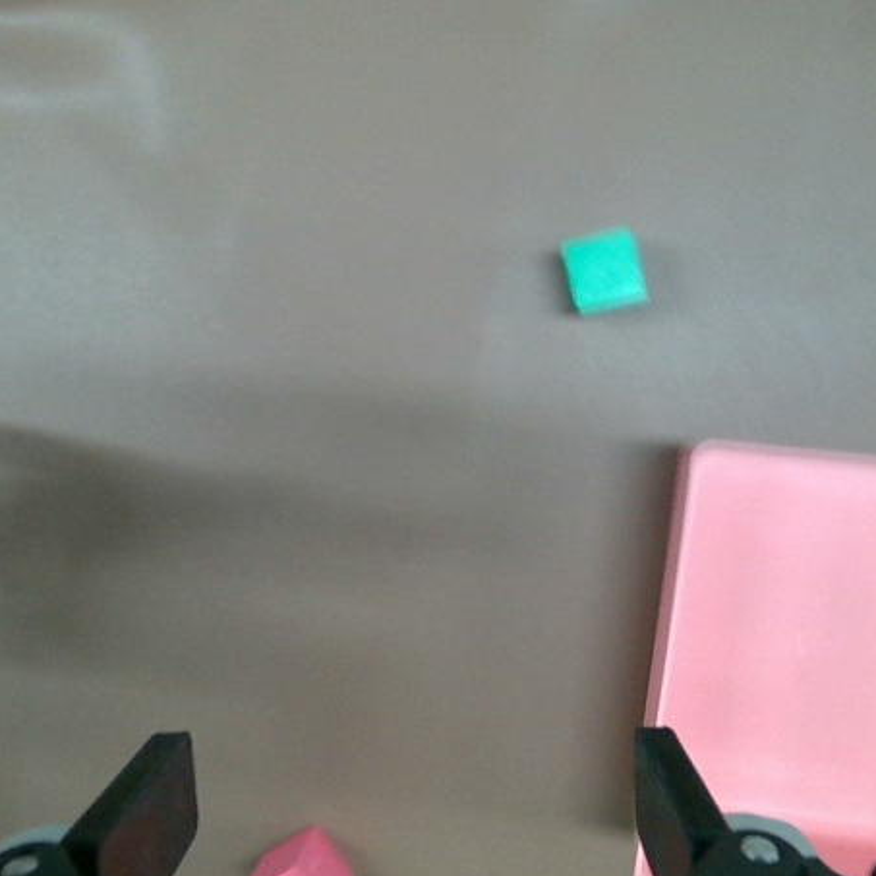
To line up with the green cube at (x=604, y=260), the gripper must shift right.
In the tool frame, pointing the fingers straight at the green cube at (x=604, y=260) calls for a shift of 0.113 m right and 0.162 m up.
